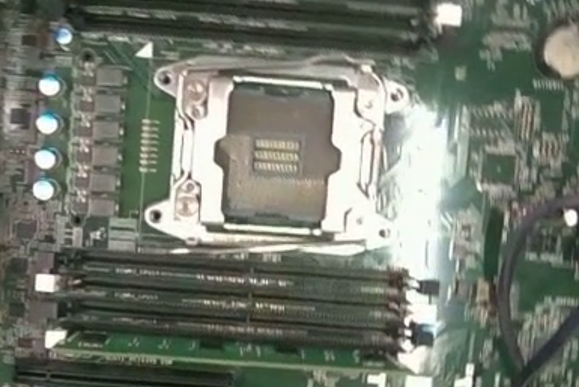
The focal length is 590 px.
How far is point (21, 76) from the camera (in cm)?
24.0
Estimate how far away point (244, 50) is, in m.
0.24
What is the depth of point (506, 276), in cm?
24.0
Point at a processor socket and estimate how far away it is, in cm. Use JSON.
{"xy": [278, 142], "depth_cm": 24.1}
